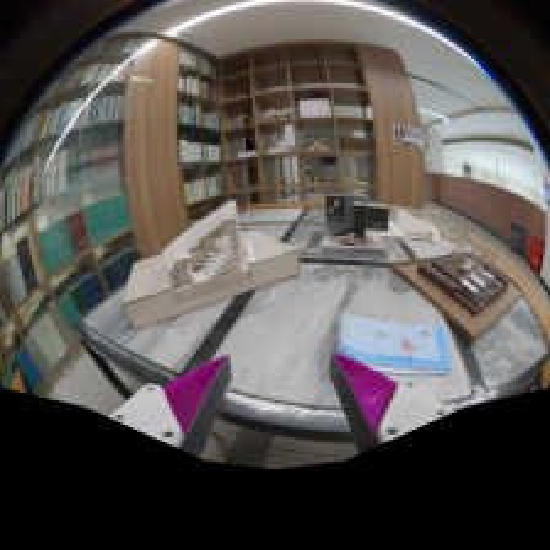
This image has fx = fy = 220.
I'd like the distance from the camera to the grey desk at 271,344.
approx. 43.5 cm
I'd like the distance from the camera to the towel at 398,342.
approx. 36.7 cm
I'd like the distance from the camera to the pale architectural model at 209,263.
approx. 60.4 cm
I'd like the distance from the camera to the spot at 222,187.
approx. 289.5 cm
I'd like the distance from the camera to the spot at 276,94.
approx. 221.7 cm
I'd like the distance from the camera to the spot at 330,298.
approx. 57.2 cm
